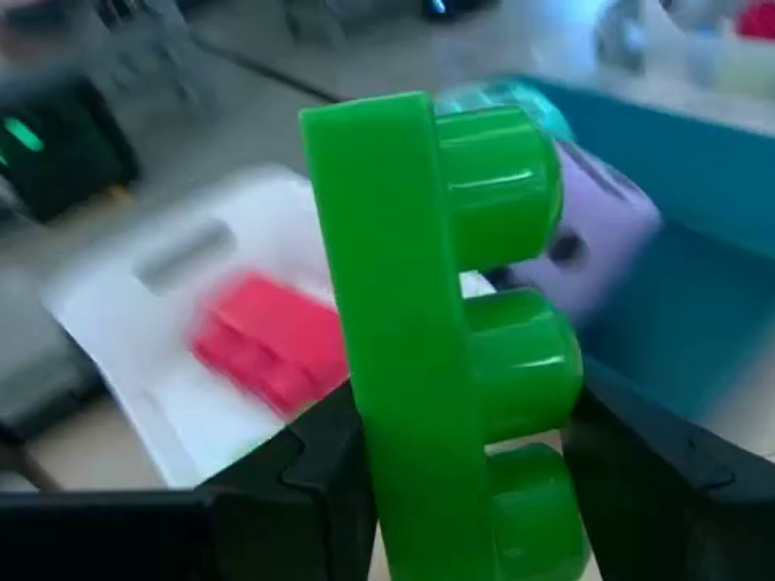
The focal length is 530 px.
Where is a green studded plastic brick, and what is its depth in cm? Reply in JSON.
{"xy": [438, 196], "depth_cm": 7.4}
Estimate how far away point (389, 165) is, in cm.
7.3
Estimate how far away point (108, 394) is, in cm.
30.6
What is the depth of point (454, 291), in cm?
7.7
